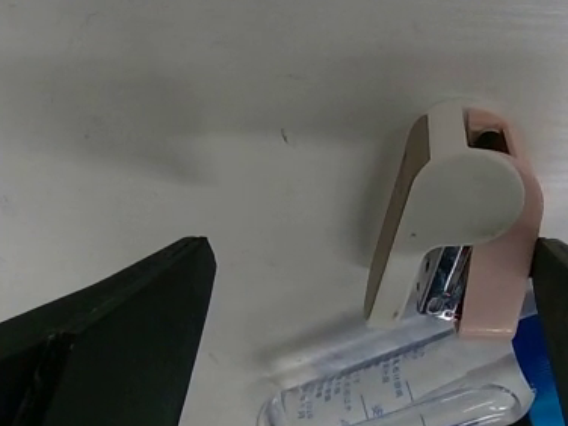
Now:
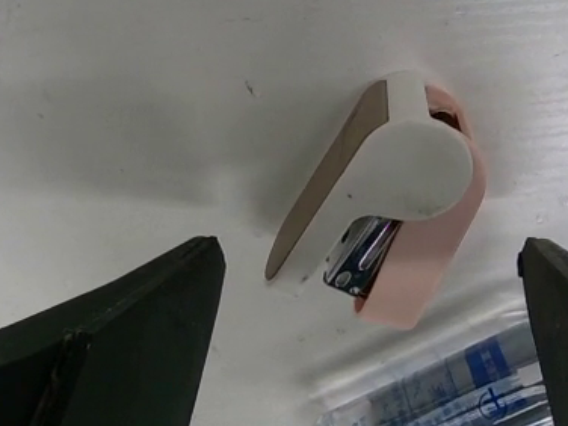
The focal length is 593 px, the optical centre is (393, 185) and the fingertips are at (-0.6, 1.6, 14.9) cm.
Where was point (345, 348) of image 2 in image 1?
[304, 328]
